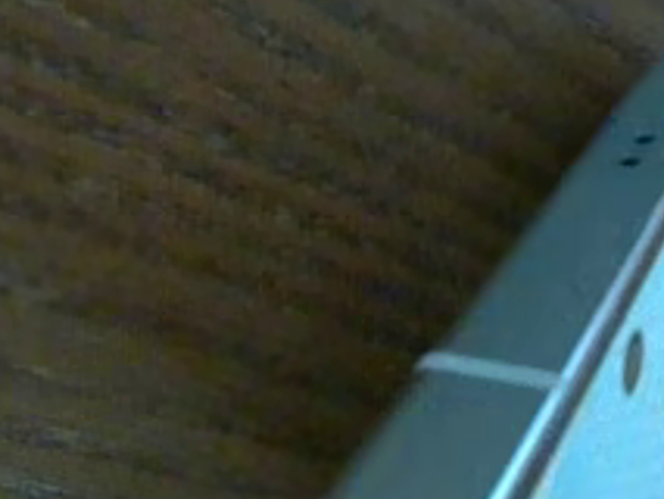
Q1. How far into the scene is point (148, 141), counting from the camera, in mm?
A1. Roughly 68 millimetres.

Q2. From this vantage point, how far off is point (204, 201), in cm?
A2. Its depth is about 7.1 centimetres.

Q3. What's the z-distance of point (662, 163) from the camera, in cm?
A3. Close to 6.6 centimetres.

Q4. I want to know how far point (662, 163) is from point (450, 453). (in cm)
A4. It's about 2.7 centimetres.

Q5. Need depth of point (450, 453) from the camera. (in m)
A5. That's 0.053 metres.

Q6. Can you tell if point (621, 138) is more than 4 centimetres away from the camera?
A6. yes

